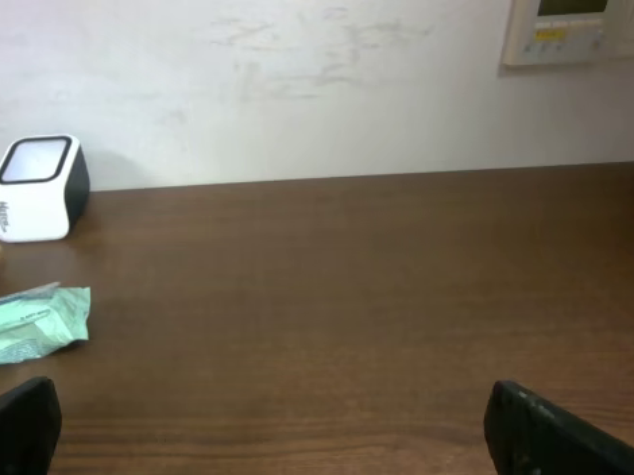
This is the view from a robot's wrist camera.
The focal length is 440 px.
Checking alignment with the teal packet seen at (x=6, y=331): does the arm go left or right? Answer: left
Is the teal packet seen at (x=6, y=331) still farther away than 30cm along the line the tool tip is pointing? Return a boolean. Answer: false
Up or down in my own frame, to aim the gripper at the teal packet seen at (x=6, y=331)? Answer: down
